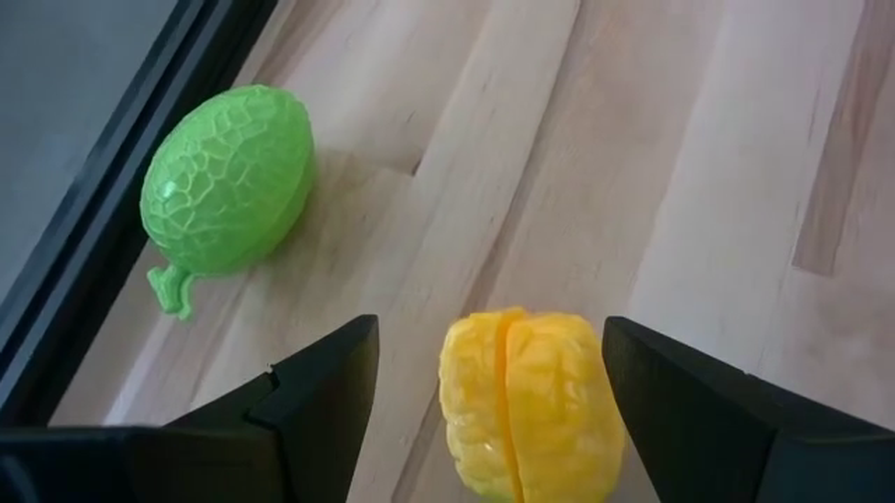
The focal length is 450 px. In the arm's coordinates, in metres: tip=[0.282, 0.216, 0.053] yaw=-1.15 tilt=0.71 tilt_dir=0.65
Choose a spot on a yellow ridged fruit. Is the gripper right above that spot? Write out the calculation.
Yellow ridged fruit: pixel (532, 405)
Where the gripper would land: (496, 339)
Error right in the picture ≈ 0.008 m
Error up in the picture ≈ -0.017 m
Picture right, in the arm's axes = (cos(yaw), sin(yaw)) = (cos(-1.15), sin(-1.15)) = (0.408, -0.913)
Picture up, in the arm's axes = (-sin(yaw), cos(yaw)) = (0.913, 0.408)
Move = error right · picture right + error up · picture up = 0.008 · (0.408, -0.913) + (-0.017) · (0.913, 0.408) = (-0.012, -0.014) m
New position = tip + move = (0.282, 0.216) + (-0.012, -0.014) = (0.270, 0.202) m
Length of the move = √((-0.012)² + (-0.014)²) = 0.018 m
Lined up (within 0.02 m)? 0.018 < 0.02, so yes
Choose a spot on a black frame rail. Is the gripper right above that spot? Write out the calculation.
Black frame rail: pixel (126, 210)
Where the gripper would land: (496, 339)
Error right in the picture ≈ -0.143 m
Error up in the picture ≈ 0.057 m
Picture right, in the arm's axes = (cos(yaw), sin(yaw)) = (cos(-1.15), sin(-1.15)) = (0.408, -0.913)
Picture up, in the arm's axes = (-sin(yaw), cos(yaw)) = (0.913, 0.408)
Move = error right · picture right + error up · picture up = -0.143 · (0.408, -0.913) + 0.057 · (0.913, 0.408) = (-0.006, 0.154) m
New position = tip + move = (0.282, 0.216) + (-0.006, 0.154) = (0.276, 0.370) m
Length of the move = √((-0.006)² + 0.154²) = 0.154 m
Lined up (within 0.02 m)? 0.154 ≥ 0.02, so no
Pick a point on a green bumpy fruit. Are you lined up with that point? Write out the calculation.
Green bumpy fruit: pixel (224, 182)
Where the gripper would land: (496, 339)
Error right in the picture ≈ -0.079 m
Error up in the picture ≈ 0.048 m
Picture right, in the arm's axes = (cos(yaw), sin(yaw)) = (cos(-1.15), sin(-1.15)) = (0.408, -0.913)
Picture up, in the arm's axes = (-sin(yaw), cos(yaw)) = (0.913, 0.408)
Move = error right · picture right + error up · picture up = -0.079 · (0.408, -0.913) + 0.048 · (0.913, 0.408) = (0.012, 0.092) m
New position = tip + move = (0.282, 0.216) + (0.012, 0.092) = (0.294, 0.308) m
Length of the move = √(0.012² + 0.092²) = 0.093 m
Lined up (within 0.02 m)? 0.093 ≥ 0.02, so no
